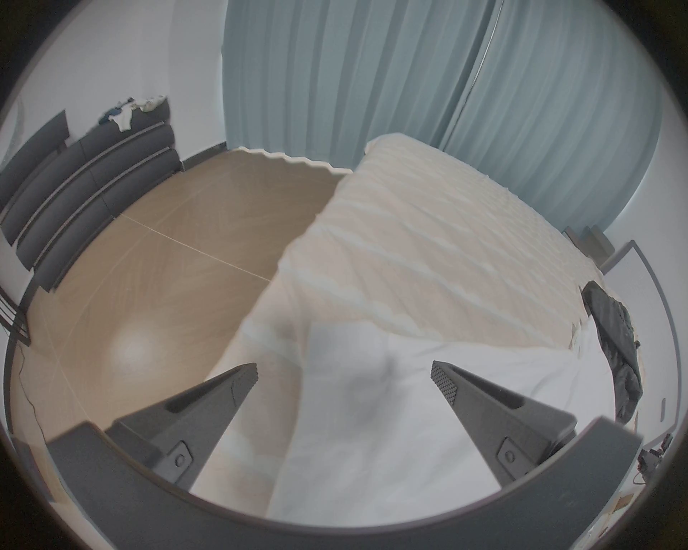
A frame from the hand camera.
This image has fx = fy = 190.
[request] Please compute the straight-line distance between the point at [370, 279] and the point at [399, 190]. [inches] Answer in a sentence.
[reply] The actual distance between the point at [370, 279] and the point at [399, 190] is close to 9.1 in.
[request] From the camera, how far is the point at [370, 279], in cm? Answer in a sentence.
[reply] In camera coordinates, the point at [370, 279] has a depth of 19.0 cm.
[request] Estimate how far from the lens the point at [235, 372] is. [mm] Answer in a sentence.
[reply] From where the picture was taken, the point at [235, 372] is about 77 mm away.
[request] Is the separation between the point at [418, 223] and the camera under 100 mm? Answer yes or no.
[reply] no
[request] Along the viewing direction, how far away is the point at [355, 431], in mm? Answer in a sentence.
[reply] Seen from the camera, the point at [355, 431] lies at a depth of 96 mm.
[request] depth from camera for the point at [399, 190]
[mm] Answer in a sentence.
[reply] Relative to the camera, the point at [399, 190] sits at a depth of 329 mm.
